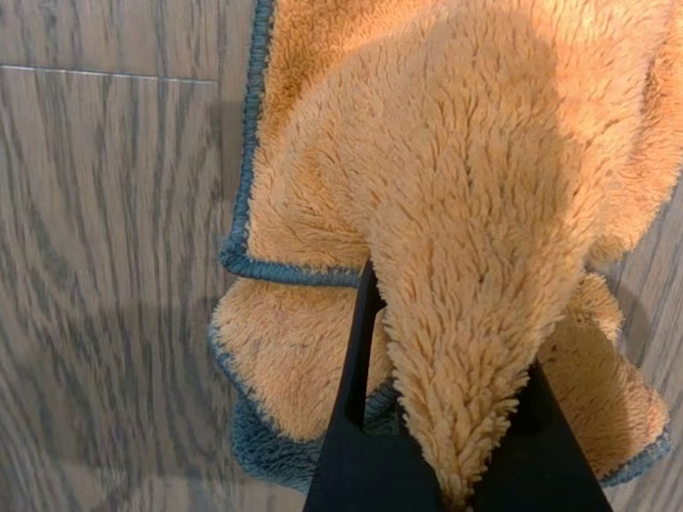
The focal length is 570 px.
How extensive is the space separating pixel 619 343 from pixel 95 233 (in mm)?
158

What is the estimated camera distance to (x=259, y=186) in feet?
0.47

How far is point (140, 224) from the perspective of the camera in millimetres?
158

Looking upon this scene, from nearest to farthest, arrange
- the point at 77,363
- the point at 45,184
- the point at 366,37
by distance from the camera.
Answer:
the point at 366,37 < the point at 45,184 < the point at 77,363

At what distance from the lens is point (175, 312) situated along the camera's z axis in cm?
16.8

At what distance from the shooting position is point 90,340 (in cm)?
17.2

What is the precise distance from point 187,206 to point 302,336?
0.05 metres

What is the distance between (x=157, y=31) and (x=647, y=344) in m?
0.16

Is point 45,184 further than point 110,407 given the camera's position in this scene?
No

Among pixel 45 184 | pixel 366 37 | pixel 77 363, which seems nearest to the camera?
pixel 366 37

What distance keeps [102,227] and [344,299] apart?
70 mm

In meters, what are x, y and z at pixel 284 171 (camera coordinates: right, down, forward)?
(-0.014, -0.021, 0.140)

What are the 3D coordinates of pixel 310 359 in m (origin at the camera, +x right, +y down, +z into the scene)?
(-0.008, 0.026, 0.142)

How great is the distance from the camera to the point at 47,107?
147 mm

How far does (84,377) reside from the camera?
0.579ft

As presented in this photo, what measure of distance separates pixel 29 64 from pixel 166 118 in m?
0.03

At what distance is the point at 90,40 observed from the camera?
0.14 m

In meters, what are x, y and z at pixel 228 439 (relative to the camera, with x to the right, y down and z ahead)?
(-0.037, 0.060, 0.185)

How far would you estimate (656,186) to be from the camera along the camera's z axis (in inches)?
5.20

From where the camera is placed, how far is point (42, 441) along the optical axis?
18.6 cm

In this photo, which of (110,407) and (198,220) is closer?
(198,220)

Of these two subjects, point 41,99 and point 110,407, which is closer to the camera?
point 41,99
